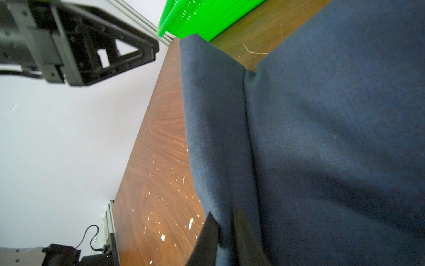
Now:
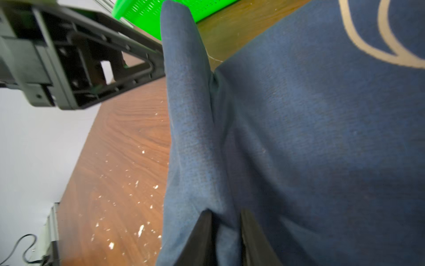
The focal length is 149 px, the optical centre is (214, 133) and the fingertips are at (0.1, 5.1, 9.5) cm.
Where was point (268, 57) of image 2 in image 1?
[326, 37]
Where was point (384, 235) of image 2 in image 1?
out of view
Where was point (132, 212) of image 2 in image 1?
[181, 206]
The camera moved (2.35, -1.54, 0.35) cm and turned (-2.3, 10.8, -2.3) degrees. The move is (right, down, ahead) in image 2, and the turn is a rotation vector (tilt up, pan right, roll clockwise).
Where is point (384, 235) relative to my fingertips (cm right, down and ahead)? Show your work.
Match in image 1: out of view, so can't triangulate
Depth: about 8.0 cm
Right of the camera: about 9.2 cm
Down from the camera: about 5.2 cm
From the fingertips = (right, down, depth) - fingertips = (9.2, 5.2, 8.0) - (0.1, 5.1, 9.5) = (9.1, 0.1, -1.5) cm
Would closing now pinch that exact spot? no
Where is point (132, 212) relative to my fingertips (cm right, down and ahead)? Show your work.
Match in image 1: (181, 206)
Lens distortion: small
Without the rotation = (181, 206) rotated by (2.3, -10.8, 2.3) degrees = (148, 201)
Parallax in x = 148 - 132 = 16 px
Pixels from centre = 148 - 214 = -66 px
Depth = (focal length * move right - pixels from centre * move ahead) / parallax = (149 * 2.35 - (-66) * 0.35) / 16 = (350.15 - (-23.1)) / 16 = 373.25 / 16 = 23.3 cm
Right of the camera: about -12.8 cm
Down from the camera: about 11.5 cm
From the fingertips = (right, down, depth) - fingertips = (-12.8, 11.5, 23.3) - (0.1, 5.1, 9.5) = (-12.9, 6.4, 13.8) cm
Would closing now pinch that exact spot? no
